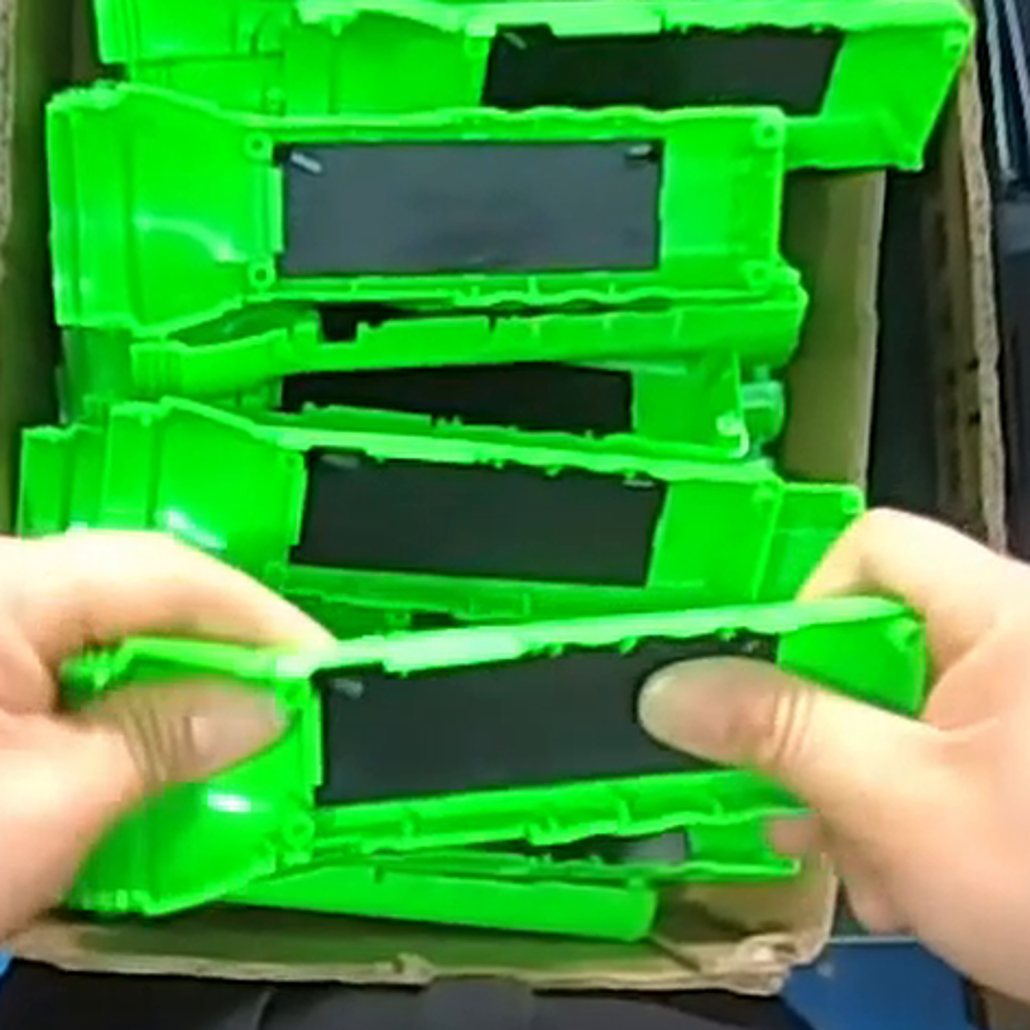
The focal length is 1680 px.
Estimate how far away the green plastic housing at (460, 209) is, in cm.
39.1
